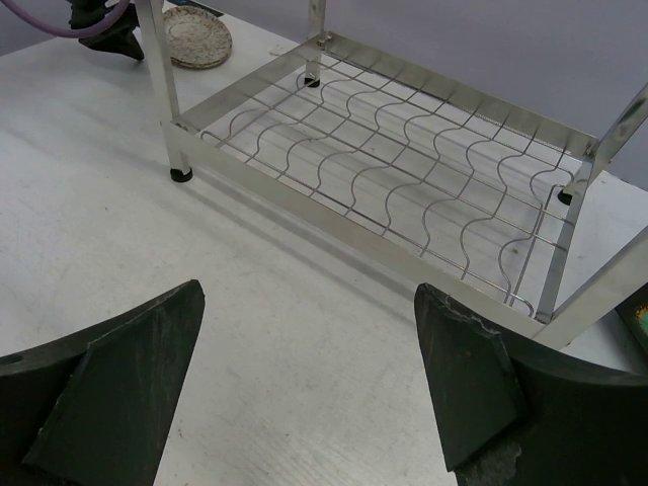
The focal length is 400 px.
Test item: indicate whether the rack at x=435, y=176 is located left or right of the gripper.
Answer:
For the rack at x=435, y=176, it's right.
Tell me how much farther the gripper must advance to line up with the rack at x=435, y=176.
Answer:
289 mm forward.
